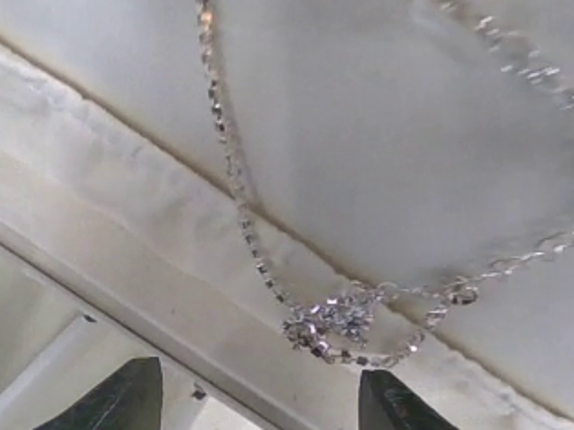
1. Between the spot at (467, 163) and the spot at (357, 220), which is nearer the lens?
Pretty sure it's the spot at (467, 163).
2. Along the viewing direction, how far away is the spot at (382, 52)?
Its depth is about 8.7 cm.
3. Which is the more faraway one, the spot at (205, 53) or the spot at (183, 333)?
Probably the spot at (183, 333).
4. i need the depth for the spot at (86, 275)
About 18.0 cm from the camera.
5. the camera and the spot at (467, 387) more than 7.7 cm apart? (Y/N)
Y.
